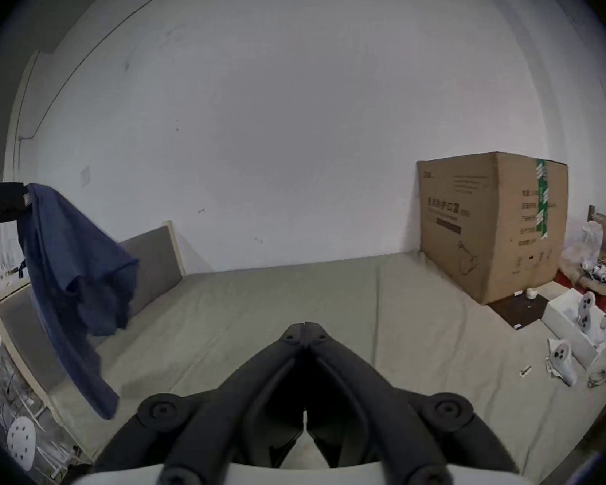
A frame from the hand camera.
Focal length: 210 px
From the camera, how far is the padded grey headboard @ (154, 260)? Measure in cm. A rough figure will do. about 99cm
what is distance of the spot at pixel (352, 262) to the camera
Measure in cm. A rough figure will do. about 106cm
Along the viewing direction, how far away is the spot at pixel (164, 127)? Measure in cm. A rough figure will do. about 101cm
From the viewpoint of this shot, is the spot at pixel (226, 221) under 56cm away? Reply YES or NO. NO
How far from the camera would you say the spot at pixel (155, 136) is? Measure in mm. about 1031mm
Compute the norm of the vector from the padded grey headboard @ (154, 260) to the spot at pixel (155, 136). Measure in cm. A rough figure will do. about 82cm
